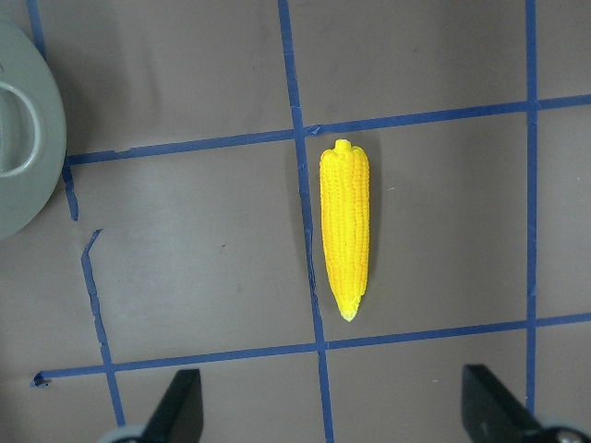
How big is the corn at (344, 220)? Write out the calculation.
Real span ≈ 18.4 cm
Opposite edges: (344, 139), (344, 317)
Span in the image = 317 - 139 = 178 px
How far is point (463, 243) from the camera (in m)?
0.465
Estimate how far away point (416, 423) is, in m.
0.513
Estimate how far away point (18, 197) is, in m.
0.368
